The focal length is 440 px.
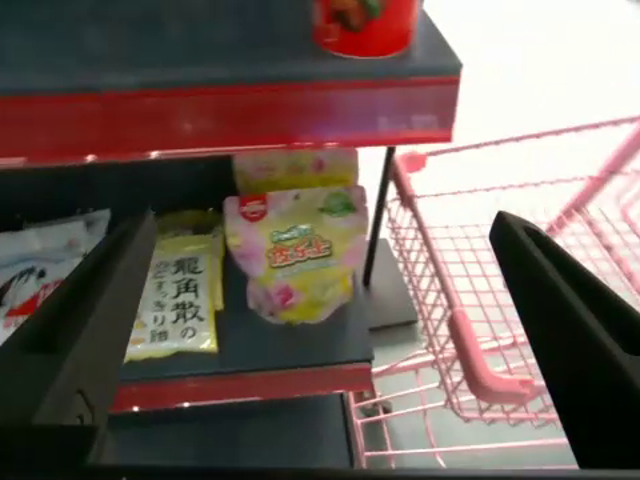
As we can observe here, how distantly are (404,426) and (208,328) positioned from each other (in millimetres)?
649

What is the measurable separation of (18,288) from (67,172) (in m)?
0.182

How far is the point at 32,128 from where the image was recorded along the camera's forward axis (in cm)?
24.9

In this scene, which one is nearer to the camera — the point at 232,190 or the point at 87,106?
the point at 87,106

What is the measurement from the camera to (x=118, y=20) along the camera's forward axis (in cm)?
30.7

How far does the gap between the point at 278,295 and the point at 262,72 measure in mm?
371

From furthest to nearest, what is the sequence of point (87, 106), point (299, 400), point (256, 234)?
point (299, 400), point (256, 234), point (87, 106)

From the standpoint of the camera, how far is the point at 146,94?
254 mm

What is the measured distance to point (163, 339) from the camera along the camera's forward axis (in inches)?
22.75

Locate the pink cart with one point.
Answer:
[490,314]

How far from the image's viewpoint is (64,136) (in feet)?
0.834

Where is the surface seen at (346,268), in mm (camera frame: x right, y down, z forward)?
(34, 39, 604)

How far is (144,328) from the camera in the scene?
1.905 feet

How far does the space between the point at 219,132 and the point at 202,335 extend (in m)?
0.389

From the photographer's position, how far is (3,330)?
553mm

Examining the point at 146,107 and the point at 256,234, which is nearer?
the point at 146,107

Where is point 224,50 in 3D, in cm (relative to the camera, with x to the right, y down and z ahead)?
(-6.2, -12.3, 28.0)

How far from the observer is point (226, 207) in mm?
521
